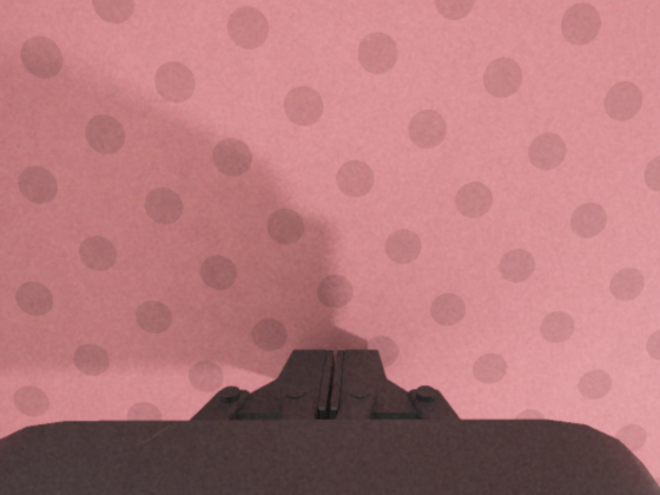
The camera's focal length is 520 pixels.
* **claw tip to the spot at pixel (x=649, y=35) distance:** 0.119 metres
